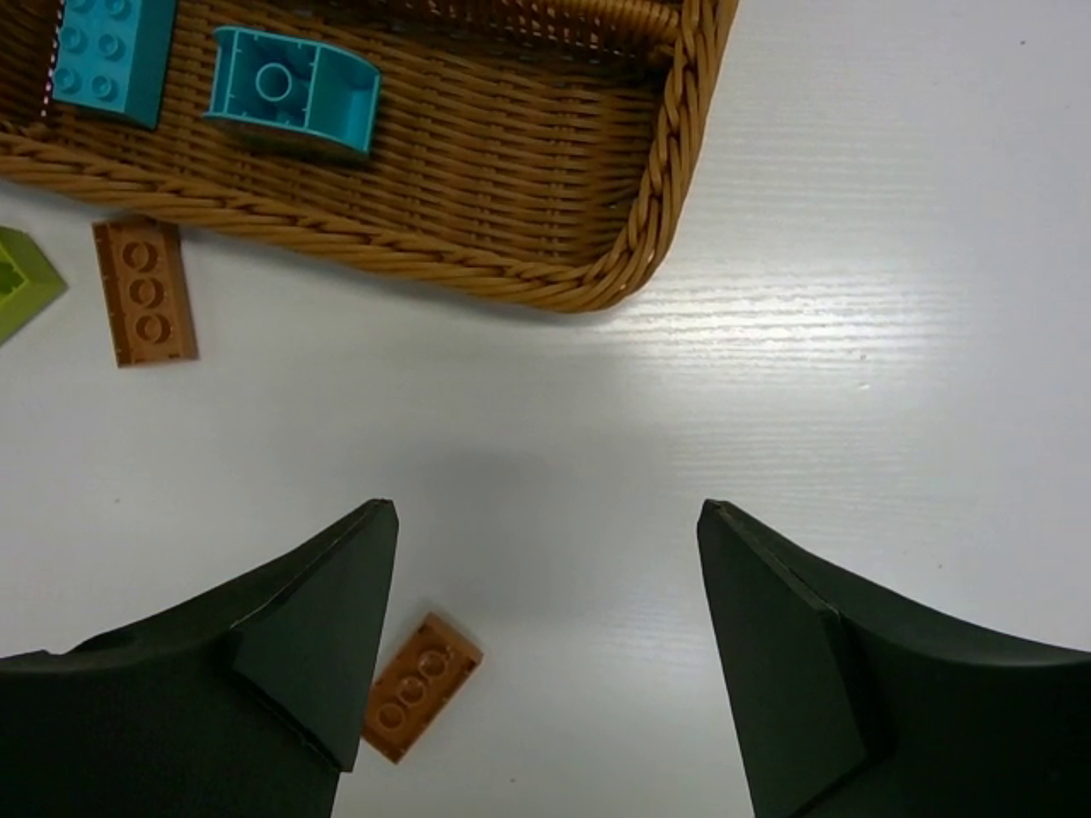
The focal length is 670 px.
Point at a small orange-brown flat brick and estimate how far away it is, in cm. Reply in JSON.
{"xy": [421, 680], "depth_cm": 29.7}
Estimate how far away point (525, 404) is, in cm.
29.2
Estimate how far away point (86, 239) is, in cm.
29.9
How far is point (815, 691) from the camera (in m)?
0.086
